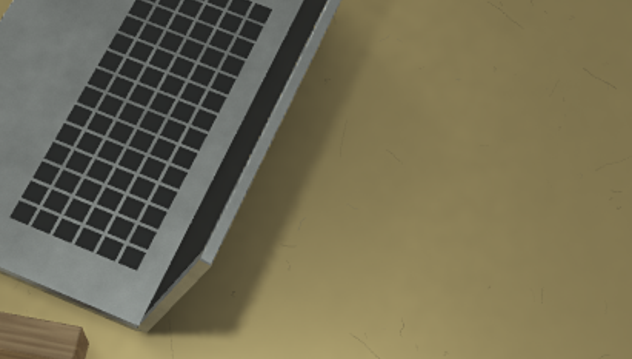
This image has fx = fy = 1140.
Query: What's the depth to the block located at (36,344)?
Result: Its depth is about 32.1 inches.
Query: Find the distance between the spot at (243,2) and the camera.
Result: It's roughly 38.8 inches from the lens.
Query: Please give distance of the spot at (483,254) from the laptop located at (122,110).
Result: Around 12.5 inches.
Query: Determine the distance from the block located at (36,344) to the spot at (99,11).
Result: Approximately 12.2 inches.
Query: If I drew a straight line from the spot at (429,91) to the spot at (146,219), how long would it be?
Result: Close to 10.4 inches.
